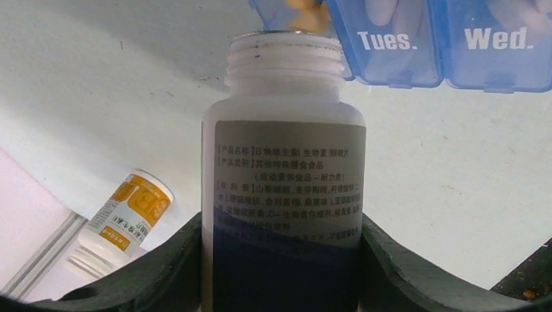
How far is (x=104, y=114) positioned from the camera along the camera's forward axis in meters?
0.32

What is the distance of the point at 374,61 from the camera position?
0.13 metres

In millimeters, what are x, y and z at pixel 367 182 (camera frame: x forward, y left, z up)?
(210, -51, -15)

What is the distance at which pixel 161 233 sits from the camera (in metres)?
0.55

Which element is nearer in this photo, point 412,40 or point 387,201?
point 412,40

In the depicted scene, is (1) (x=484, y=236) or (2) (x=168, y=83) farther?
(2) (x=168, y=83)

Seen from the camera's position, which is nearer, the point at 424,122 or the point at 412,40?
the point at 412,40

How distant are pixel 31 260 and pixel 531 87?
0.93 m

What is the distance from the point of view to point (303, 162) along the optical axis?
10.0 centimetres

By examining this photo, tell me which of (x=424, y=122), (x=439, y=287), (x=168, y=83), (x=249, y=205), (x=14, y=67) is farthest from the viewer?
(x=14, y=67)

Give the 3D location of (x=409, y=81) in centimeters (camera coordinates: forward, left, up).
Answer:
(13.5, -4.7, 2.6)

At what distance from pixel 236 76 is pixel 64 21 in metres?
0.18

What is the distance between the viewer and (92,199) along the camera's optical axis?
2.028ft

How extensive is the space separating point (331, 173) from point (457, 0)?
0.190 feet

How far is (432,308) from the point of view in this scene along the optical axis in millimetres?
64

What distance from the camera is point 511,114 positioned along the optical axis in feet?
0.44

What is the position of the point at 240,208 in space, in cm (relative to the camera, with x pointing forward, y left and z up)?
(10.2, 0.9, -1.4)

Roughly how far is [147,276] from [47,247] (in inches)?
34.56

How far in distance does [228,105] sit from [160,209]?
0.993 ft

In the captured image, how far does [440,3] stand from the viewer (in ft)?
0.34

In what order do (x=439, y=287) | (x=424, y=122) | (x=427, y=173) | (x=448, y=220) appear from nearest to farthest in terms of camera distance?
(x=439, y=287)
(x=424, y=122)
(x=427, y=173)
(x=448, y=220)

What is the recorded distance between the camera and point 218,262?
10.7 centimetres

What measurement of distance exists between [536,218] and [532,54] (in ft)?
0.31
